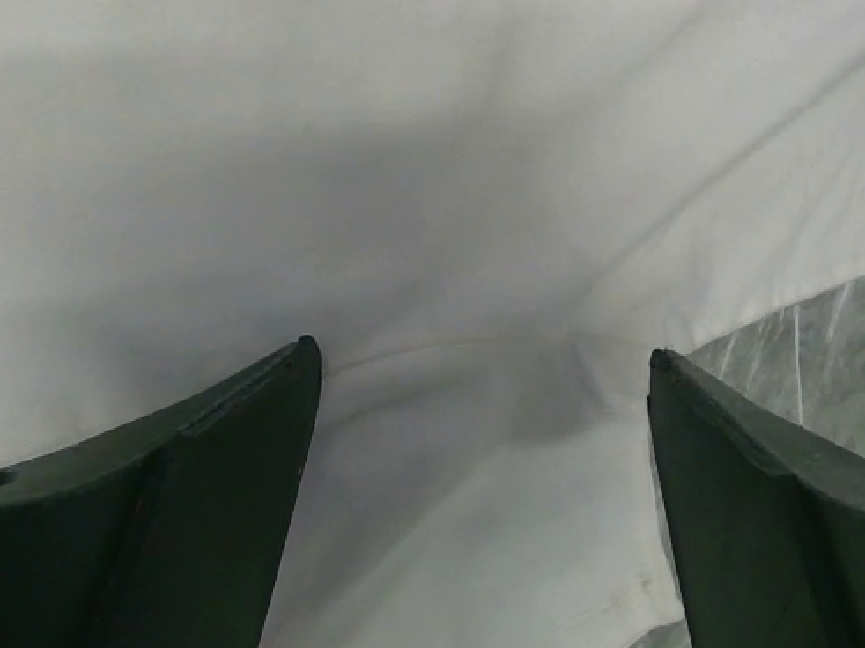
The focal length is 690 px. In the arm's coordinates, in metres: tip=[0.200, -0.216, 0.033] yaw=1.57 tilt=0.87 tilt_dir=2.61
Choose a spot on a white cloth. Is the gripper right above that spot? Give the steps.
White cloth: at (504, 125)
Spot straight below the gripper: (434, 338)
Gap right in the image ≈ 0.019 m
Gap up in the image ≈ 0.052 m
Image right, in the arm's axes = (cos(yaw), sin(yaw)) = (cos(1.57), sin(1.57)) = (0.001, 1.000)
Image up, in the arm's axes = (-sin(yaw), cos(yaw)) = (-1.000, 0.001)
Move = gap right · image right + gap up · image up = 0.019 · (0.001, 1.000) + 0.052 · (-1.000, 0.001) = (-0.052, 0.019) m
New position = tip + move = (0.200, -0.216) + (-0.052, 0.019) = (0.148, -0.197) m
Distance to move = √((-0.052)² + 0.019²) = 0.055 m
Lined up (within 0.02 m)? 0.055 ≥ 0.02, so no
